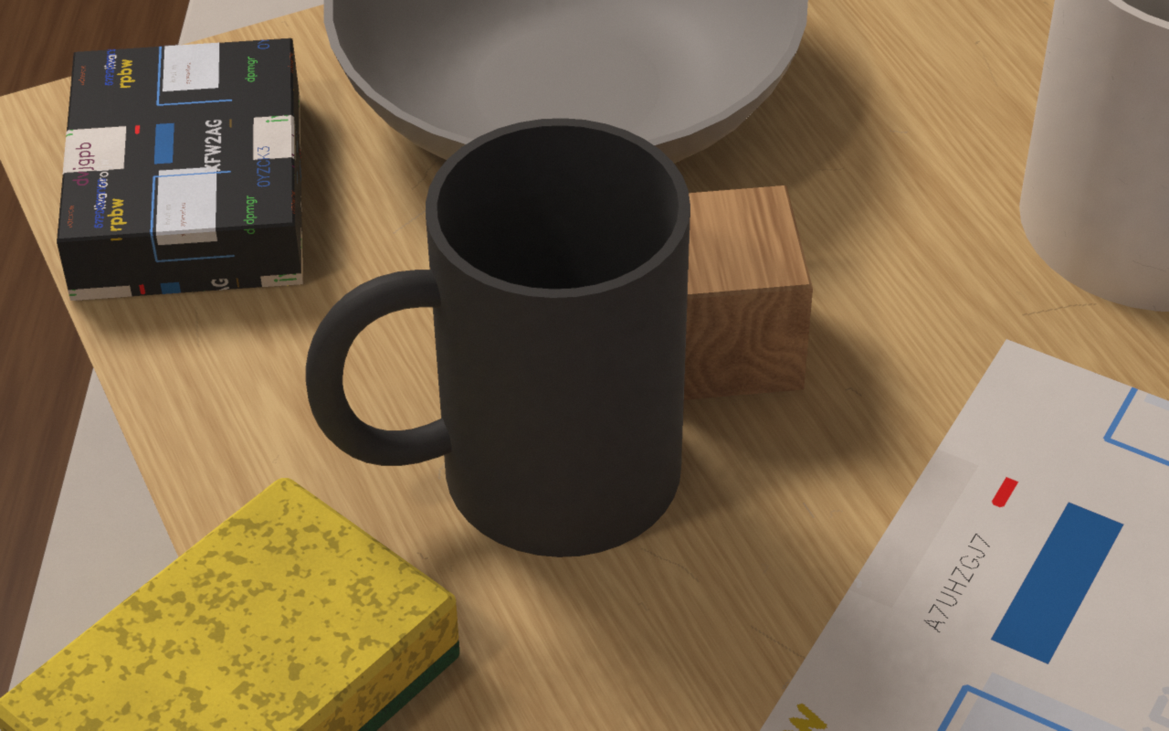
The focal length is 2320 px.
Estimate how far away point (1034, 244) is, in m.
0.731
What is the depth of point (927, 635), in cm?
62.8
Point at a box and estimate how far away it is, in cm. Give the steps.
Location: (182, 170)
Edges: (62, 177), (300, 161)
Apparent size = √((300 − 62)² + (177 − 161)²) = 239 px
Physical size ≈ 7.4 cm
Depth = focal length × physical size / apparent size = 2320 × 7.4 / 239 = 71.8 cm
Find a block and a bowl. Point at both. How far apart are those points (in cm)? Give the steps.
Block: pixel (745, 295), depth ≈ 65.8 cm
Bowl: pixel (565, 64), depth ≈ 79.1 cm
Difference in the image plane ≈ 9.8 cm
Depth difference = 79.1 − 65.8 = 13.3 cm
Distance = √(difference in the image plane² + depth difference²) = √(9.8² + 13.3²) = 16.5 cm
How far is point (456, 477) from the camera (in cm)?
64.9
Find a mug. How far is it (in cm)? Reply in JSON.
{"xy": [538, 363], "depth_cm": 59.1}
